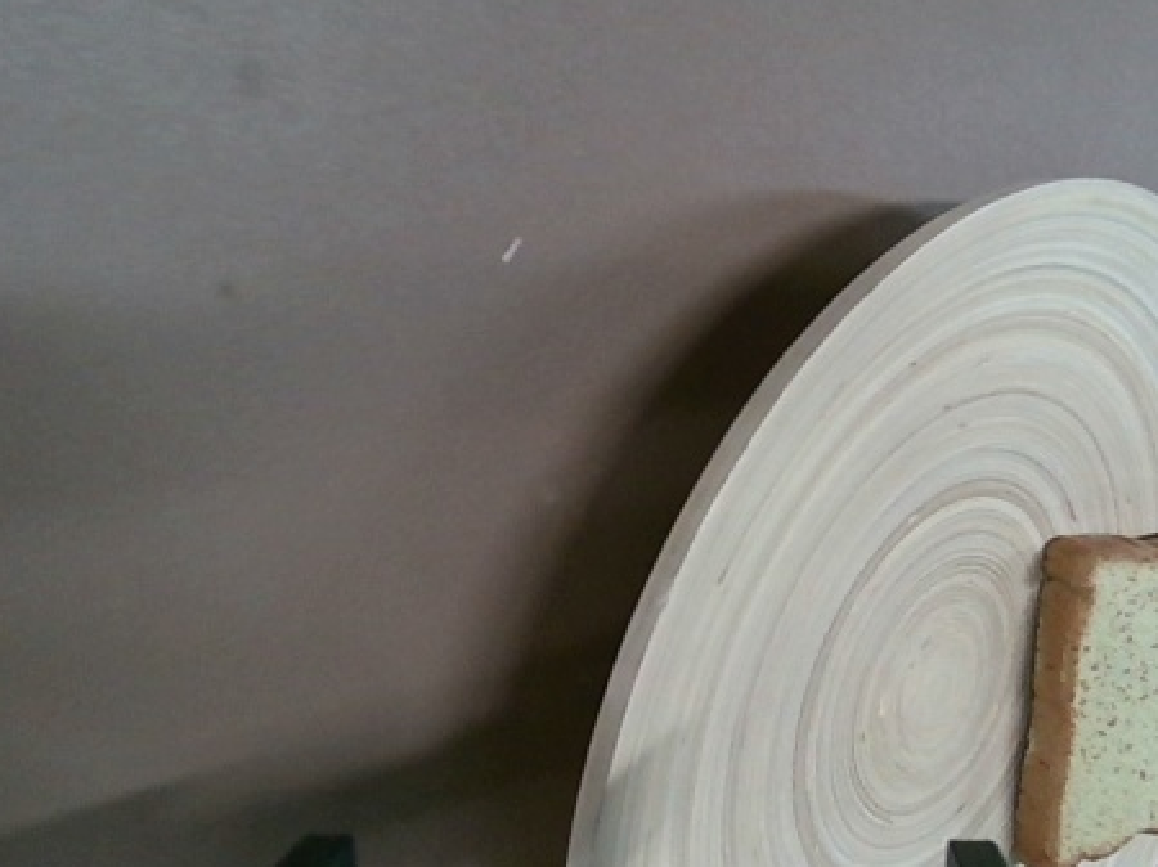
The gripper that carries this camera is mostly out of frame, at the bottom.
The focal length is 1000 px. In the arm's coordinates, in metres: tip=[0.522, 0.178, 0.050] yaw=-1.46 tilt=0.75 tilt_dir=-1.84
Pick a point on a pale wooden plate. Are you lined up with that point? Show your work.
Pale wooden plate: pixel (1033, 374)
Spot straight below the gripper: (596, 808)
Error right in the picture ≈ 0.164 m
Error up in the picture ≈ 0.047 m
Picture right, in the arm's axes = (cos(yaw), sin(yaw)) = (cos(-1.46), sin(-1.46)) = (0.111, -0.994)
Picture up, in the arm's axes = (-sin(yaw), cos(yaw)) = (0.994, 0.111)
Move = error right × picture right + error up × picture up = 0.164 × (0.111, -0.994) + 0.047 × (0.994, 0.111) = (0.065, -0.158) m
New position = tip + move = (0.522, 0.178) + (0.065, -0.158) = (0.587, 0.020) m
Length of the move = √(0.065² + (-0.158)²) = 0.171 m
Lined up (within 0.02 m)? 0.171 ≥ 0.02, so no
